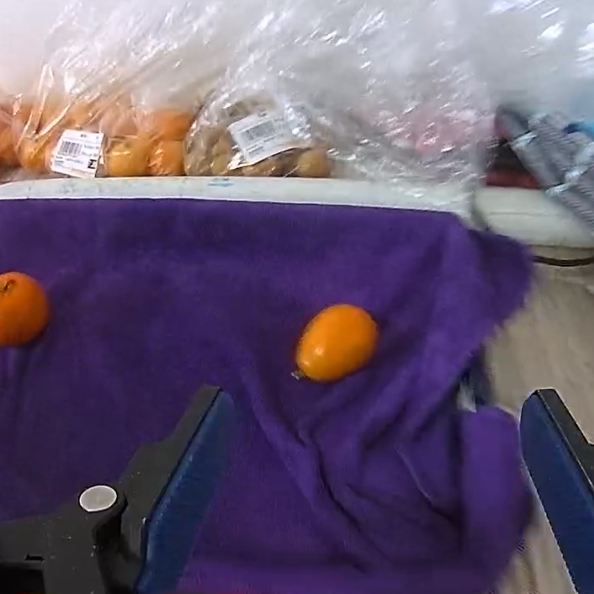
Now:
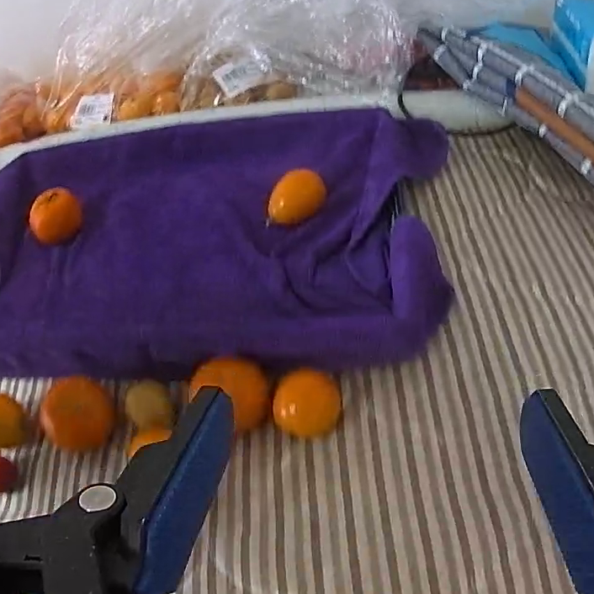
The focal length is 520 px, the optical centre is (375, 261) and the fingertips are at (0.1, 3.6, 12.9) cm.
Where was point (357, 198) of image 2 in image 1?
[416, 347]
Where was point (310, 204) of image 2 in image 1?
[355, 357]
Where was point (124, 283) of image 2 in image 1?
[98, 425]
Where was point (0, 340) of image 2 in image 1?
out of view
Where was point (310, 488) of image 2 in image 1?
out of view
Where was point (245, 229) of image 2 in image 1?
[264, 377]
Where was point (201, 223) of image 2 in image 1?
[205, 354]
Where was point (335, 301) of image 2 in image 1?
[386, 513]
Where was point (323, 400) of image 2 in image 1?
out of view
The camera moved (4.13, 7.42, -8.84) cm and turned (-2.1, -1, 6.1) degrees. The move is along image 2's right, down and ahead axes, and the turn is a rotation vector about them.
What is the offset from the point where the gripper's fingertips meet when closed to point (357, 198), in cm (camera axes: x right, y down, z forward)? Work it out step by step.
Same point in image 1: (416, 347)
Lens distortion: small
Without the rotation = (416, 347) rotated by (2.1, 1, -6.1) degrees = (433, 322)
Shift in y = 322 - 198 = 124 px
Pixels from centre = 322 - 261 = 61 px
Depth = (focal length * move down - pixels from centre * move ahead) / shift = (520 * 7.42 - 61 * (-8.84)) / 124 = (3858.4 - (-539.24)) / 124 = 4397.64 / 124 = 35.5 cm
Right of the camera = (x - centre x) * depth / focal length = (357 - 375) * 35.5 / 520 = -1.2 cm
Down from the camera = (y - centre y) * depth / focal length = (198 - 261) * 35.5 / 520 = -4.3 cm
Offset = (right, down, depth) - fingertips = (-1.2, -4.3, 35.5) - (0.1, 3.6, 12.9) = (-1.3, -7.9, 22.6) cm
Is that point where the fingertips would close? no
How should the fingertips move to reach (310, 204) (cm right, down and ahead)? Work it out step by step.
Same point in image 1: (355, 357)
Lens distortion: small
Without the rotation = (355, 357) rotated by (2.1, 1, -6.1) degrees = (373, 339)
Shift in y = 339 - 204 = 135 px
Pixels from centre = 339 - 261 = 78 px
Depth = (focal length * move down - pixels from centre * move ahead) / shift = (520 * 7.42 - 78 * (-8.84)) / 135 = (3858.4 - (-689.52)) / 135 = 4547.92 / 135 = 33.7 cm
Right of the camera = (x - centre x) * depth / focal length = (310 - 375) * 33.7 / 520 = -4.2 cm
Down from the camera = (y - centre y) * depth / focal length = (204 - 261) * 33.7 / 520 = -3.7 cm
Offset = (right, down, depth) - fingertips = (-4.2, -3.7, 33.7) - (0.1, 3.6, 12.9) = (-4.3, -7.3, 20.8) cm
Is that point where the fingertips would close? no
